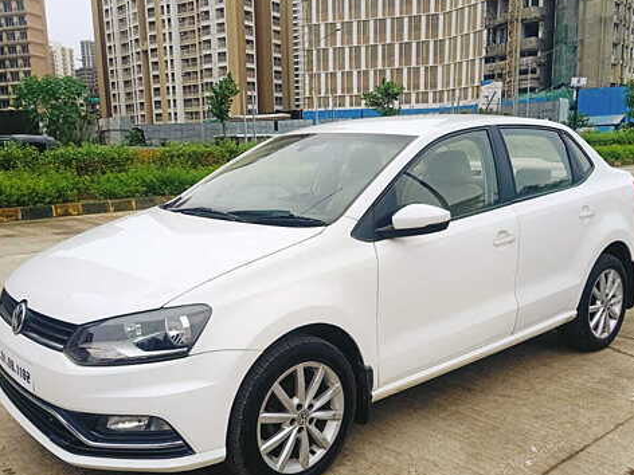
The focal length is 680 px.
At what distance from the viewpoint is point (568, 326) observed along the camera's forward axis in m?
4.57

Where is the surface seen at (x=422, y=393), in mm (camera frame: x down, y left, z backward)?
(911, -613, -3951)

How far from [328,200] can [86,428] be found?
1.52 meters

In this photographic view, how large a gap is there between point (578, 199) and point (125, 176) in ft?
33.6

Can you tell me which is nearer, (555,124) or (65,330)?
(65,330)

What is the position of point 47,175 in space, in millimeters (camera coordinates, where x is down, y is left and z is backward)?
(-1119, 4831, -12181)

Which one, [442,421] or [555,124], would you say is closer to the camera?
[442,421]

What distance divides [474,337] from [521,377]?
0.80 metres

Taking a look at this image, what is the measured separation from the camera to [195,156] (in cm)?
1544

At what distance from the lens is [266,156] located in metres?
4.19

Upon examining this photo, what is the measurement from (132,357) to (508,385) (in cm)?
246

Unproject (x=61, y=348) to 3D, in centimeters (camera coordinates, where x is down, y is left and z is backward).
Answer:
(43, 99, -260)

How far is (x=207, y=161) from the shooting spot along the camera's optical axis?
51.4 ft

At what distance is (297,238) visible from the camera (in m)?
3.00

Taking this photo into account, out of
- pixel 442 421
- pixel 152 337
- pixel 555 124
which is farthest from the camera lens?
pixel 555 124

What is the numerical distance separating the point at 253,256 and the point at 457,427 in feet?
4.92

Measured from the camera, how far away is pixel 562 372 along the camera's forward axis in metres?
4.29

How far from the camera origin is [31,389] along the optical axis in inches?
106

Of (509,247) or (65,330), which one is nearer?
(65,330)

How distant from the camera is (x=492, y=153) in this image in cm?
396

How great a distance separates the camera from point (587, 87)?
77.0 m

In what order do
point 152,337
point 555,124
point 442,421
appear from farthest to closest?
point 555,124
point 442,421
point 152,337

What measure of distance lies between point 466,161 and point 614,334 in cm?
192
